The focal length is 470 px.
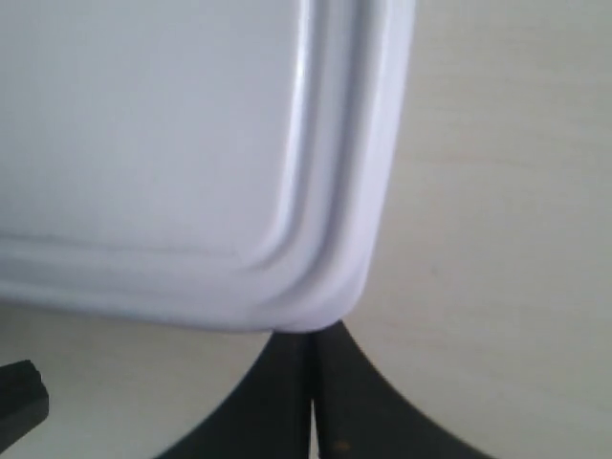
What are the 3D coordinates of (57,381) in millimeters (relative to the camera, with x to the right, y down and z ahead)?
(-105, 73, 203)

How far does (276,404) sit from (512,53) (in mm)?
109

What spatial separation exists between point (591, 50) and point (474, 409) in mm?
114

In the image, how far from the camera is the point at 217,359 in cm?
17.9

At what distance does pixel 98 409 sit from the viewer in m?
0.201

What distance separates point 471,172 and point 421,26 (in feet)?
0.144

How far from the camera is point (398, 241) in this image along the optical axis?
0.490ft

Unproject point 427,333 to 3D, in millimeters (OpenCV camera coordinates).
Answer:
(40, 40, 154)

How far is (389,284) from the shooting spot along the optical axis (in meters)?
0.154

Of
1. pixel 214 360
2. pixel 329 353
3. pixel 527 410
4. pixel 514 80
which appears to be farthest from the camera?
pixel 214 360

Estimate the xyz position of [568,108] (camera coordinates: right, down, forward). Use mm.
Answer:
(71, -28, 128)

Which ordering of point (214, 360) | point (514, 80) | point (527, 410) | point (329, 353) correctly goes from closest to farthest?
point (329, 353)
point (514, 80)
point (527, 410)
point (214, 360)

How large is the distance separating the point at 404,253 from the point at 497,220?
2.9cm

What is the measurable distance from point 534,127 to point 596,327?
62 mm

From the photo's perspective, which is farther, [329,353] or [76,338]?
[76,338]

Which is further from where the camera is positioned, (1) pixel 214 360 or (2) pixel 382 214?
(1) pixel 214 360

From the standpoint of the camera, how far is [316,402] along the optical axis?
0.099 meters

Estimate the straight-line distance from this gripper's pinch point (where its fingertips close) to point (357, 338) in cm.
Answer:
4.6

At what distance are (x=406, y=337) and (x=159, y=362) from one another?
0.320 ft

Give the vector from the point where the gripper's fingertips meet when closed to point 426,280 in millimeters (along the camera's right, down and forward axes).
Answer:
(37, -12, 30)

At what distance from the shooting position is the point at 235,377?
7.02 inches

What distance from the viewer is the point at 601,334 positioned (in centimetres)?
14.0

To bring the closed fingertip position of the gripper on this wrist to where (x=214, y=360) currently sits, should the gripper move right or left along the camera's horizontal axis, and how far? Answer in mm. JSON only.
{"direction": "left", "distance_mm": 36}

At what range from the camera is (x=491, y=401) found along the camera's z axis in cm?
15.4

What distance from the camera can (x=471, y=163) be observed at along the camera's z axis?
0.138m

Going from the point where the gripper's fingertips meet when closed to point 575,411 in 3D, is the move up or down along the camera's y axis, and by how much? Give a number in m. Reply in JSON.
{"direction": "down", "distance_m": 0.029}

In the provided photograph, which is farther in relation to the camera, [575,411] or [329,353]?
[575,411]
